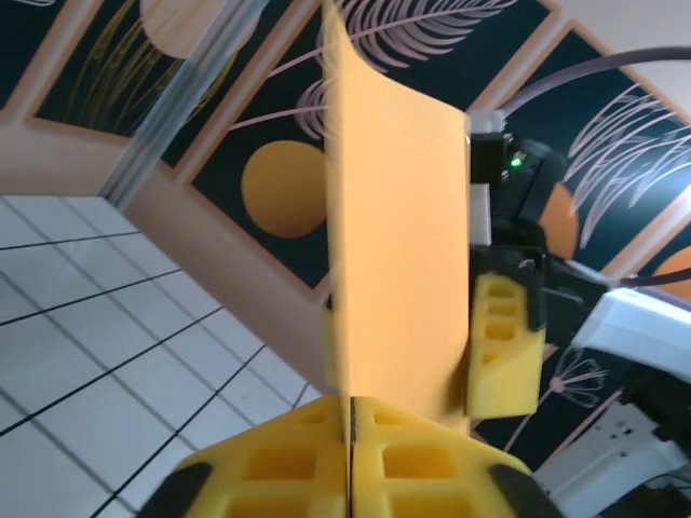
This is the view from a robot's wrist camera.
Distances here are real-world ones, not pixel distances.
dist point (125, 357) to point (479, 48)	69.4 centimetres
range to point (641, 370)	42.5 centimetres
sensor-to-point (191, 272) distance	77.3 centimetres
point (19, 350) range from camera	41.1 centimetres
point (572, 341) to point (191, 272) straight line	63.9 centimetres
depth at point (125, 357)	49.8 centimetres
camera proximity point (572, 341) vs point (479, 48)	point (572, 341)
true distance point (641, 370) to point (305, 19)	71.9 centimetres
